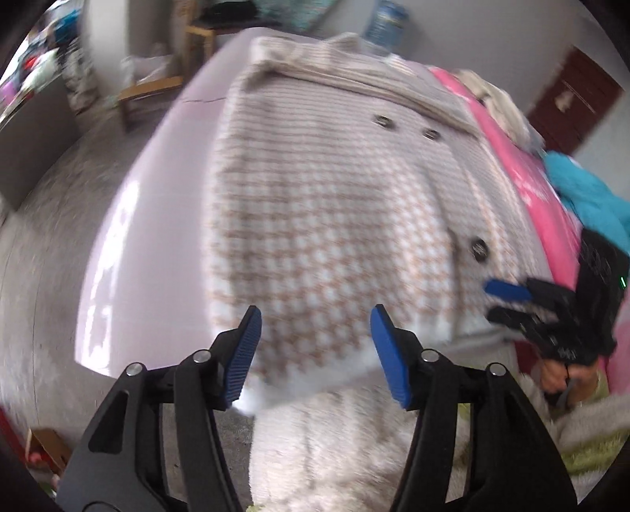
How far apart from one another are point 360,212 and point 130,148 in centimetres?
106.7

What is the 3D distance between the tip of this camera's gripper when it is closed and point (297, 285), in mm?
29

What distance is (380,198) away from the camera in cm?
20.2

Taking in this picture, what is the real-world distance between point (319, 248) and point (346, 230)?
0.03m

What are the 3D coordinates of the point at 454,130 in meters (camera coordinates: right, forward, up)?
(0.263, 0.365, 0.228)

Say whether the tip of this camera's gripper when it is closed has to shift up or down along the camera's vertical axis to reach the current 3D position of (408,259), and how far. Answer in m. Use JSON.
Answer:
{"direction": "up", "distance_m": 0.028}

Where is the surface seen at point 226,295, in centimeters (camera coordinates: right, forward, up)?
(-5.3, 13.4, -2.6)

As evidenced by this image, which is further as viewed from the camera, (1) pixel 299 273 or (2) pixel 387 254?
(2) pixel 387 254

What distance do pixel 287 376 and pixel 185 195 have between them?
156 millimetres

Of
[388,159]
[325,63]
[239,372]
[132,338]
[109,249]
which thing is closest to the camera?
[239,372]

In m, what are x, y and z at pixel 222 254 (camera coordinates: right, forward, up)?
(-0.059, 0.143, -0.002)

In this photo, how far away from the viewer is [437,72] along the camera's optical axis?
0.59 meters

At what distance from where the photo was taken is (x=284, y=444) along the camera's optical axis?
140 millimetres

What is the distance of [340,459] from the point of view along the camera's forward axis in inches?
5.05

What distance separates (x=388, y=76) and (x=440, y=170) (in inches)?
8.84

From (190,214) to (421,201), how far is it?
19.6cm

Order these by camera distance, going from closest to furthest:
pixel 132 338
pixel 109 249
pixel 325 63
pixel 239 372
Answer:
pixel 239 372
pixel 132 338
pixel 109 249
pixel 325 63

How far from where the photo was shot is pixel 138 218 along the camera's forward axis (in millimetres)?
157

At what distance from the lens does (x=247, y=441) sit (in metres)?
0.47

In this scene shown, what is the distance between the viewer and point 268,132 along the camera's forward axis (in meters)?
0.21

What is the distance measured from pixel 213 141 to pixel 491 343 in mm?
344

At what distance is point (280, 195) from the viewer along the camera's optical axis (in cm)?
17.8

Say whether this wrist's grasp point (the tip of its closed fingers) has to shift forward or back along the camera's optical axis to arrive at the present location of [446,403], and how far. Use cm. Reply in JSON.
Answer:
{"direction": "back", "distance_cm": 8.1}

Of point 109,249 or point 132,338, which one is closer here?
point 132,338

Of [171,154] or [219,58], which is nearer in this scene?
[171,154]

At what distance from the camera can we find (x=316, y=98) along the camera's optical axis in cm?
26.9

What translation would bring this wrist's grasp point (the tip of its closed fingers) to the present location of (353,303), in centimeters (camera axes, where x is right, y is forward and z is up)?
(2.5, 2.7, 0.0)
